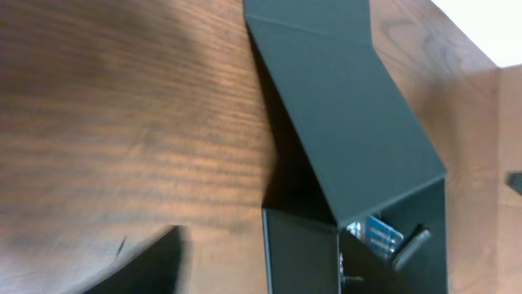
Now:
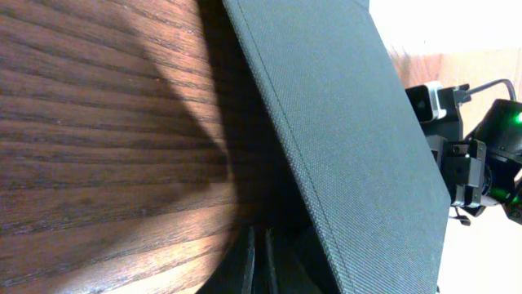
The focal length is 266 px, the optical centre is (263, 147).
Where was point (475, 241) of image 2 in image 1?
out of view
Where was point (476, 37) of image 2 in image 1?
out of view
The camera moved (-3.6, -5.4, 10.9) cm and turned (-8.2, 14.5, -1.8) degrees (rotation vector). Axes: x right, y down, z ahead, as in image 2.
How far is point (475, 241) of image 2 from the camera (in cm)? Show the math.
In image 1: out of view, so can't triangulate
Depth by eye ≈ 77.6 cm
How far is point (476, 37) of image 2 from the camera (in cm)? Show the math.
In image 1: out of view, so can't triangulate
Depth by eye ≈ 65.5 cm
